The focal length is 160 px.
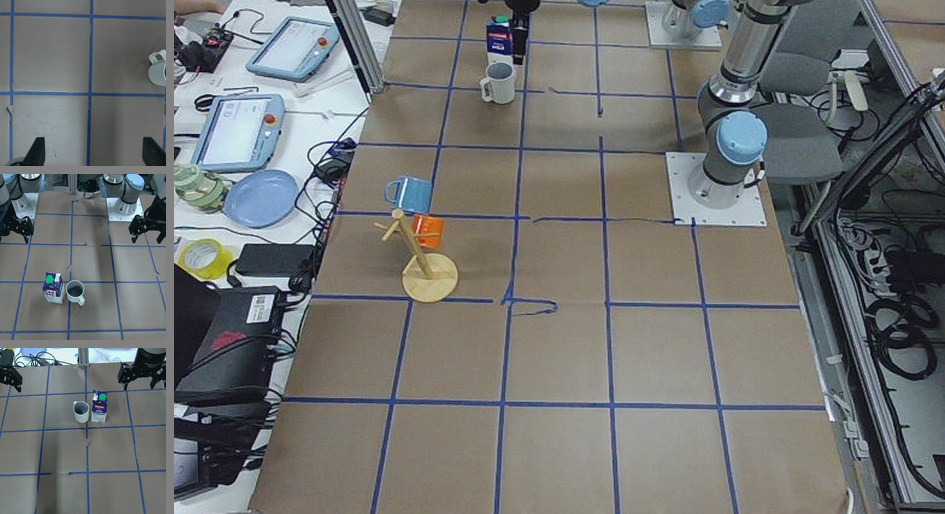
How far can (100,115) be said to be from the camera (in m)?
0.500

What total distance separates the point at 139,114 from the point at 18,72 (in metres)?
0.396

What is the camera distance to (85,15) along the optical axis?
490 mm

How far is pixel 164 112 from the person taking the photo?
509 mm

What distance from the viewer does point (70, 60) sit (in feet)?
1.613

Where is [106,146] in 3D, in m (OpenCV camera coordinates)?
(0.073, 0.198, 0.504)

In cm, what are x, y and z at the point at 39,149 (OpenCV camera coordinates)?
(-3.5, 5.3, 12.8)

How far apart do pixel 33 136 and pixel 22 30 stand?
0.327 metres

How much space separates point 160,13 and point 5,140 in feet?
2.034

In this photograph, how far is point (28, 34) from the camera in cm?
48.4

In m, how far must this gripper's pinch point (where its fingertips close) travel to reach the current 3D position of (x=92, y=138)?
0.360

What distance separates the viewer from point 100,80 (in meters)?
0.497

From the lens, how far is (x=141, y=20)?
0.498 meters

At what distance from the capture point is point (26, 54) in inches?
19.11

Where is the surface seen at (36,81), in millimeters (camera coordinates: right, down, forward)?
(-141, -4, 489)

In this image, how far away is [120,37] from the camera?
496mm

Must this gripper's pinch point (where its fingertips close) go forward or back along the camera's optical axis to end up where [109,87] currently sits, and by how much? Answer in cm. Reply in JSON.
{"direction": "forward", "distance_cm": 33.9}

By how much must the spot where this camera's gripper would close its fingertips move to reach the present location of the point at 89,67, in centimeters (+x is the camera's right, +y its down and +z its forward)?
(0.9, -10.6, 33.4)

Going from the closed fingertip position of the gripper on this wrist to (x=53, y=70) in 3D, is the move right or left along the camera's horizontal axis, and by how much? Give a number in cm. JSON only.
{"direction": "left", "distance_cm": 10.0}

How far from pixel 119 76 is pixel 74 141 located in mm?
246

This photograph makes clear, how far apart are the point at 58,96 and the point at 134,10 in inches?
13.91

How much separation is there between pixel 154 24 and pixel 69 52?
0.275 m
